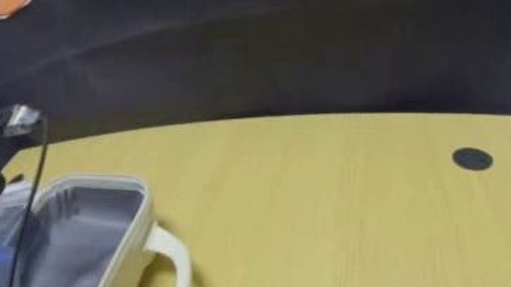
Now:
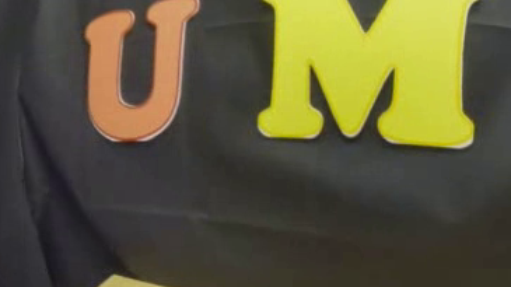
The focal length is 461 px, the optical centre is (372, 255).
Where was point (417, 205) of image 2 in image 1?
out of view
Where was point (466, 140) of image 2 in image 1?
out of view
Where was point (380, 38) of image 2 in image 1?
out of view
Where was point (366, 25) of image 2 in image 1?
out of view
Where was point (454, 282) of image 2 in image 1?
[317, 50]
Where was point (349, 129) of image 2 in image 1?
out of view
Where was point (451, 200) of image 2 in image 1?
out of view
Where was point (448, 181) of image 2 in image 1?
out of view
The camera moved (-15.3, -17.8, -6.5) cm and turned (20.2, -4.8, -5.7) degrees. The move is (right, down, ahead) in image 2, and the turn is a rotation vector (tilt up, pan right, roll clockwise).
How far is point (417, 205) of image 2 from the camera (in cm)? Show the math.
Match in image 1: out of view, so can't triangulate
Estimated depth ~ 78.2 cm
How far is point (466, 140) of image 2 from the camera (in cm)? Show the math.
Match in image 1: out of view, so can't triangulate
Estimated depth ~ 73.1 cm
